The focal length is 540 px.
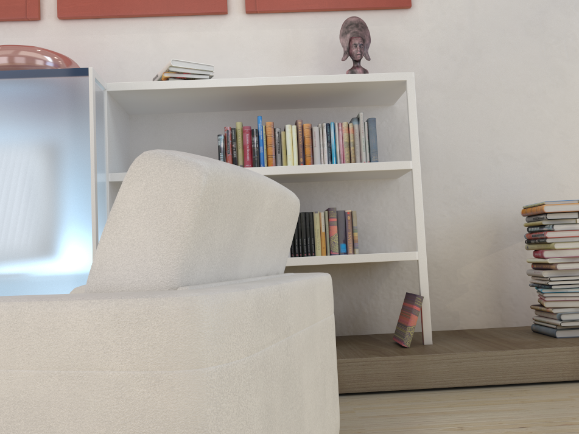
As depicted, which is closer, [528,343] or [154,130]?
[528,343]

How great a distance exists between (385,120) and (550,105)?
1.01 metres

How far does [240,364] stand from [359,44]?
244 centimetres

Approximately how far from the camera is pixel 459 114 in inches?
129

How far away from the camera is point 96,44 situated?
3.21m

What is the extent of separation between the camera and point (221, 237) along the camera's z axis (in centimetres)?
107

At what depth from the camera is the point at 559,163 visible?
3281 mm

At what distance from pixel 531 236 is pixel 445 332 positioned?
709mm

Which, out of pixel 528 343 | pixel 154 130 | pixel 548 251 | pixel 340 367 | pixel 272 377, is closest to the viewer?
pixel 272 377

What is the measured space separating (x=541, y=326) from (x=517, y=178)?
0.90 metres

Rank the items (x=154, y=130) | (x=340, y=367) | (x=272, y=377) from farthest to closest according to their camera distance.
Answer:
(x=154, y=130), (x=340, y=367), (x=272, y=377)

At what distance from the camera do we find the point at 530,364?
246 centimetres

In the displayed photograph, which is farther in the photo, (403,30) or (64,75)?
(403,30)

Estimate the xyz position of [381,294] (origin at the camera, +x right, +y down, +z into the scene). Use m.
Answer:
(0.54, 0.45, 3.17)

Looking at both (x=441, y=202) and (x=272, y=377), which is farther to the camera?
(x=441, y=202)

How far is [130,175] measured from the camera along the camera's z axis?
0.99 metres

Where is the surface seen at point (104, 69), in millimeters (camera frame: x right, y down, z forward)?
(-1102, -880, 3199)

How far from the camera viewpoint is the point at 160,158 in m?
0.98

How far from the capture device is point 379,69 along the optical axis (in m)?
3.28

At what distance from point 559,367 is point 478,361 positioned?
370 mm

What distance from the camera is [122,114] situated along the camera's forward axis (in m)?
3.02

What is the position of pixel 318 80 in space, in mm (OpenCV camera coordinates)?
(150, -705, 2783)

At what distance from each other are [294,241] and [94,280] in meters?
1.81
